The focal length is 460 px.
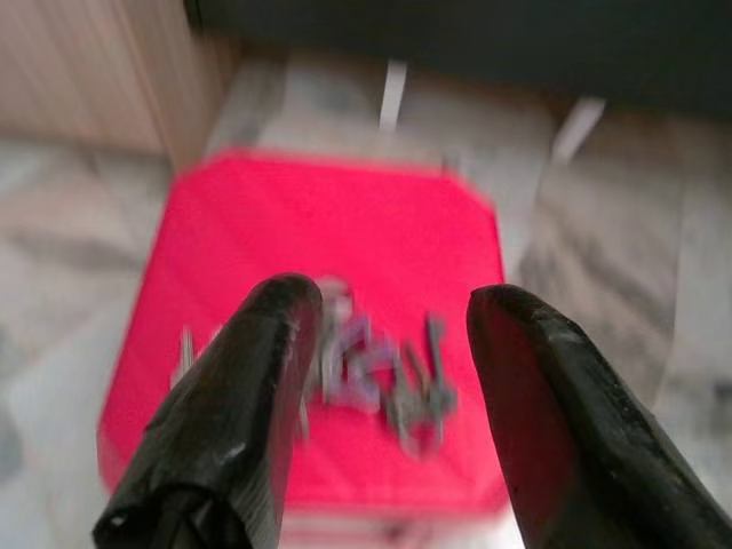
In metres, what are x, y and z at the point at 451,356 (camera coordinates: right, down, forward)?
(0.058, 0.059, 0.311)

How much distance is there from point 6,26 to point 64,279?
390 millimetres

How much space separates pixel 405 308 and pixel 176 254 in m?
0.17

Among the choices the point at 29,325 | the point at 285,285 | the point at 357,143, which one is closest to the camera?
the point at 285,285

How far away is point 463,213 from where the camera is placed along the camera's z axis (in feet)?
1.24

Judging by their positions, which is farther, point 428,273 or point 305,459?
point 428,273

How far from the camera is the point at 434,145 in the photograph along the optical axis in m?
1.05

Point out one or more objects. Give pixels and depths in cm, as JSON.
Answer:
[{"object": "keys", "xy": [379, 366], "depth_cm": 29.6}]

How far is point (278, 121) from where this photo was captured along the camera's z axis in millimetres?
1026

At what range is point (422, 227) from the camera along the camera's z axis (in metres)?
0.36

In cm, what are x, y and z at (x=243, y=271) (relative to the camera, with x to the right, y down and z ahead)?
(-8.7, 0.2, 32.9)

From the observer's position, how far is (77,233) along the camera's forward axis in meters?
0.84

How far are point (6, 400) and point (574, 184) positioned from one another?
3.753ft

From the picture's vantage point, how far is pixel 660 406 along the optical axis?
0.80 metres

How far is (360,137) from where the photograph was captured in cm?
103.1

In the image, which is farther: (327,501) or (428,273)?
(428,273)

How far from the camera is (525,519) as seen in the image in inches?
2.90
